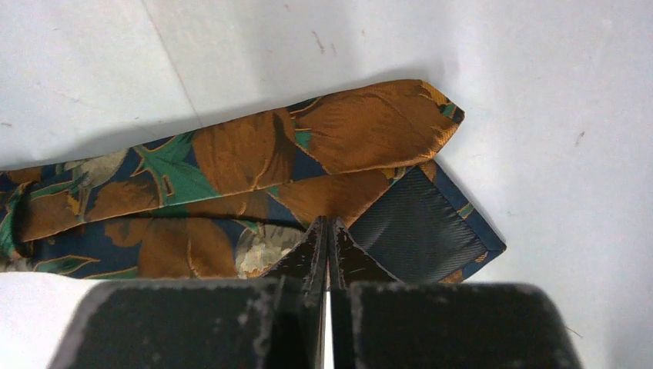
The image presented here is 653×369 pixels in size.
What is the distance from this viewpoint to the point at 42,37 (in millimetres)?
160

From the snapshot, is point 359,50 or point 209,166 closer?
point 359,50

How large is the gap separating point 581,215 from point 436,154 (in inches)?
2.51

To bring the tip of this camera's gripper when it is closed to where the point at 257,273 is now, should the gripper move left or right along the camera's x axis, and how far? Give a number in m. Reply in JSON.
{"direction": "left", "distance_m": 0.034}

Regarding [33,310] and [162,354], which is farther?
[33,310]

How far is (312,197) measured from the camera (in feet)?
0.49

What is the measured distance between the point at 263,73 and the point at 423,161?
7.6cm

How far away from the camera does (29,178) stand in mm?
189

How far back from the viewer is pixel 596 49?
0.11 meters

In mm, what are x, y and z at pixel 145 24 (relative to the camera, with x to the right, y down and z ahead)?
(-81, -71, 145)

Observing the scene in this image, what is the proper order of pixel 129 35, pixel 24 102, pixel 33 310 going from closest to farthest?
pixel 129 35 < pixel 24 102 < pixel 33 310

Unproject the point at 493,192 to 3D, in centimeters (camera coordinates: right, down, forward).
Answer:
(6.9, 0.3, 13.8)

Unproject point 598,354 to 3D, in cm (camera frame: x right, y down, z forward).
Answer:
(12.8, 8.1, 15.6)

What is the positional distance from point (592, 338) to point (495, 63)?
137 mm

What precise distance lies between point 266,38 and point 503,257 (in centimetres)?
14.0

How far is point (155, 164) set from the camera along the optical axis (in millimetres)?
161

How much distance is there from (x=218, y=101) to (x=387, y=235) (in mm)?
99

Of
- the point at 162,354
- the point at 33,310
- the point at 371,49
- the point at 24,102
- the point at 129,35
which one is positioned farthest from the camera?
the point at 33,310

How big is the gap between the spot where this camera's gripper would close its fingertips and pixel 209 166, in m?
0.06

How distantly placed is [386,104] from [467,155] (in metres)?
0.04

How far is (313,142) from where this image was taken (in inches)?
5.47

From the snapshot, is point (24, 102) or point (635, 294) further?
point (24, 102)

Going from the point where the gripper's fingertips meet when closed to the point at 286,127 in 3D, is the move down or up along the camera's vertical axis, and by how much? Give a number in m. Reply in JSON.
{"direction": "up", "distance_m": 0.043}

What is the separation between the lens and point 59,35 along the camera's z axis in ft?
0.52

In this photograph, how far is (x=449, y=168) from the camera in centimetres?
13.9

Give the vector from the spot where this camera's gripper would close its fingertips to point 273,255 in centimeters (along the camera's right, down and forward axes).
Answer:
(-2.5, 1.5, 0.7)

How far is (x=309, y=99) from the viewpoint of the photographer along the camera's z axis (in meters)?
0.14
